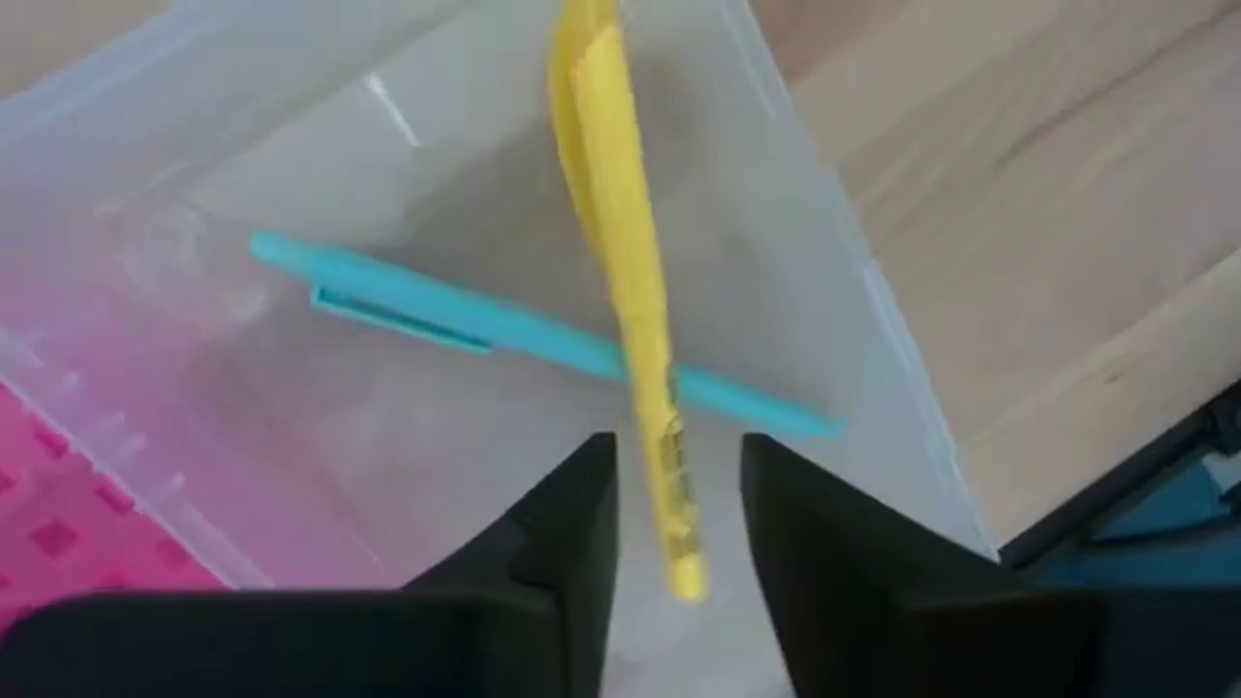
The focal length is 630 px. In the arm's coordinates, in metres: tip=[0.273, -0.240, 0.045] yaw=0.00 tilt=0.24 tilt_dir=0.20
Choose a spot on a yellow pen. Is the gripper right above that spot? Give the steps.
Yellow pen: pixel (631, 309)
Where the gripper would land: (653, 421)
Offset right in the image ≈ -0.004 m
Offset up in the image ≈ 0.023 m
Image right, in the arm's axes = (cos(yaw), sin(yaw)) = (cos(0.00), sin(0.00)) = (1.000, 0.000)
Image up, in the arm's axes = (-sin(yaw), cos(yaw)) = (0.000, 1.000)
Move = offset right × image right + offset up × image up = -0.004 × (1.000, 0.000) + 0.023 × (0.000, 1.000) = (-0.004, 0.023) m
New position = tip + move = (0.273, -0.240) + (-0.004, 0.023) = (0.269, -0.217) m
Length of the move = √((-0.004)² + 0.023²) = 0.023 m
Lined up (within 0.02 m)? 0.023 ≥ 0.02, so no
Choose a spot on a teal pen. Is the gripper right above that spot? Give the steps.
Teal pen: pixel (524, 340)
Where the gripper would land: (653, 421)
Offset right in the image ≈ -0.023 m
Offset up in the image ≈ 0.012 m
Image right, in the arm's axes = (cos(yaw), sin(yaw)) = (cos(0.00), sin(0.00)) = (1.000, 0.000)
Image up, in the arm's axes = (-sin(yaw), cos(yaw)) = (0.000, 1.000)
Move = offset right × image right + offset up × image up = -0.023 × (1.000, 0.000) + 0.012 × (0.000, 1.000) = (-0.023, 0.012) m
New position = tip + move = (0.273, -0.240) + (-0.023, 0.012) = (0.250, -0.228) m
Length of the move = √((-0.023)² + 0.012²) = 0.026 m
Lined up (within 0.02 m)? 0.026 ≥ 0.02, so no
